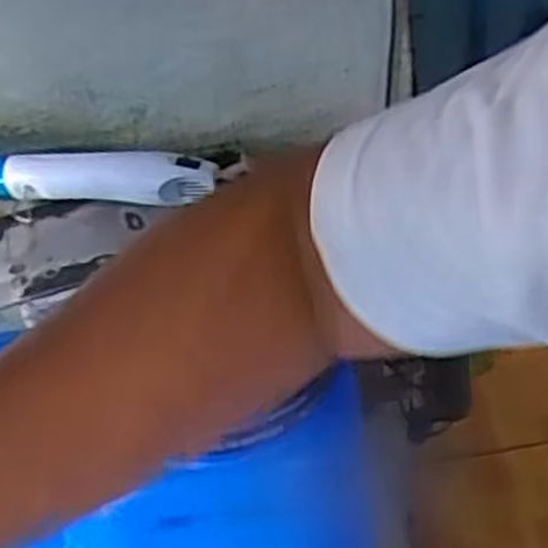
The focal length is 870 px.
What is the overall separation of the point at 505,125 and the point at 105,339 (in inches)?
6.14

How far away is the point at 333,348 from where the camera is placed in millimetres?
370

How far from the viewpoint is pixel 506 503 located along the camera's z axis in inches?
59.10

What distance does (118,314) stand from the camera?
31.8 cm

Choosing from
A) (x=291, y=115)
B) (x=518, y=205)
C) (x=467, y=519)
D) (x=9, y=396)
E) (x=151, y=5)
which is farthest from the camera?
(x=467, y=519)

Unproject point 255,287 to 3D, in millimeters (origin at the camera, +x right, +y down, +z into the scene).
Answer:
(-7, 5, 339)

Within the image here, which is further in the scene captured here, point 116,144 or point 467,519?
point 467,519

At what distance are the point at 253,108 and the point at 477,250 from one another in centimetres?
59.2

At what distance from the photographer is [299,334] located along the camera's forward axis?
356 millimetres

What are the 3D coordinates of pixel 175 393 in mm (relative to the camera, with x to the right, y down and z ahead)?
(-36, 44, 329)

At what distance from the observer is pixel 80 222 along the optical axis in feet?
2.71

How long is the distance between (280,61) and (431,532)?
0.97 meters

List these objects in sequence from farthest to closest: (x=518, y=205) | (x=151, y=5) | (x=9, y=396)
1. (x=151, y=5)
2. (x=9, y=396)
3. (x=518, y=205)

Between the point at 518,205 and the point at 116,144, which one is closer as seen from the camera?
the point at 518,205

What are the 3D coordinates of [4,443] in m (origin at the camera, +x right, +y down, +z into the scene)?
(-0.088, 0.055, 0.301)

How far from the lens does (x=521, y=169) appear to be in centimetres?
26.3

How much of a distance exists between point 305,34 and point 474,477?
950 mm

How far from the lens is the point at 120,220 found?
0.82 meters

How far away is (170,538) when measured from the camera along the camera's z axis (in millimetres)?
463

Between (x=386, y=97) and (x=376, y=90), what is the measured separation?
18mm

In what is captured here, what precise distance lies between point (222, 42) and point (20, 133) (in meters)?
0.20

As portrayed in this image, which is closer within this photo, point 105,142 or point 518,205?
point 518,205

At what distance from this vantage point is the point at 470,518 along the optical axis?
59.03 inches
